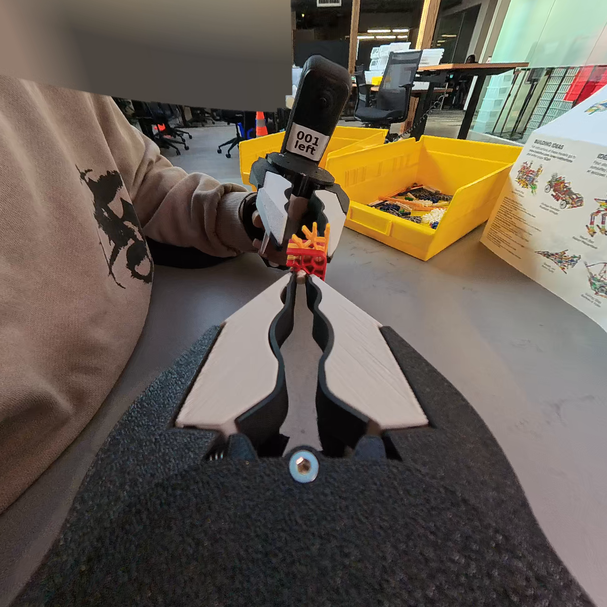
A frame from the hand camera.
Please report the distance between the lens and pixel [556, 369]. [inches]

8.9 in.

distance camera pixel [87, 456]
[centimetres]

18.1 cm.

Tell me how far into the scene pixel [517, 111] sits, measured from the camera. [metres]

4.142 m.

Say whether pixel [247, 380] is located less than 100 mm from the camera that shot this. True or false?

True.

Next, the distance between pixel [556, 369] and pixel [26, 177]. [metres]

0.461 m.

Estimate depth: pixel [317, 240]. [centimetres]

15.3 cm.

